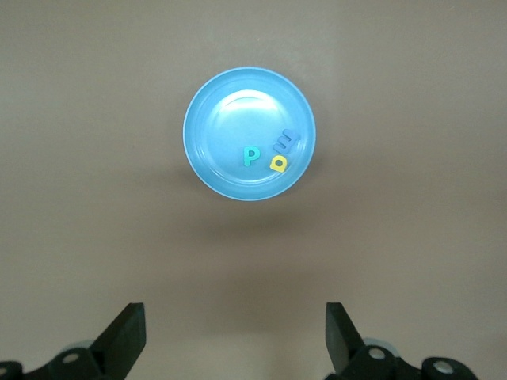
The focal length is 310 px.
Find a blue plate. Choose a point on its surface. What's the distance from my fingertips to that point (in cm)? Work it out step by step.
Where the fingertips would meet: pixel (236, 309), depth: about 16.4 cm
Blue plate: pixel (222, 111), depth: about 46.9 cm
Ahead = object depth - fingertip depth = 46.9 - 16.4 = 30.5 cm
Right of the fingertips: about -4.1 cm
Down from the fingertips: about -18.8 cm
Total distance = sqrt(ahead^2 + right^2 + down^2) = sqrt(30.5^2 + (-4.1)^2 + (-18.8)^2) = 36.1 cm
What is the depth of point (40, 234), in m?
0.518
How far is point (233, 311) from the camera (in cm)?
56.1
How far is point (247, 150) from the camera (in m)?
0.478
